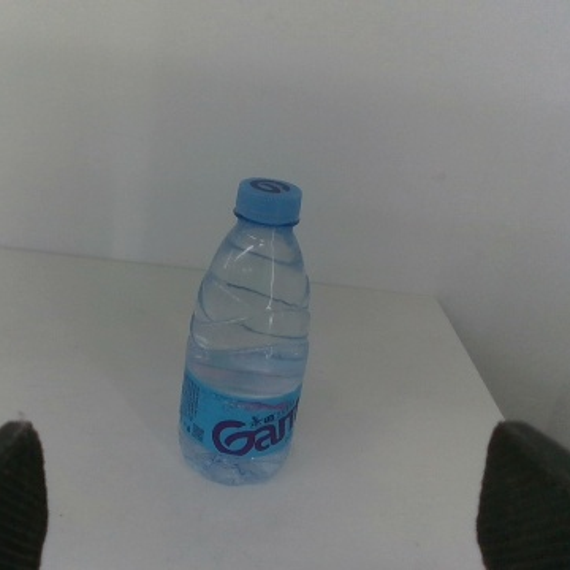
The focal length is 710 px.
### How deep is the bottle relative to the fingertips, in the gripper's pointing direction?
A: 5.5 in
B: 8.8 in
B

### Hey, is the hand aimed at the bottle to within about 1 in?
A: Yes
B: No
B

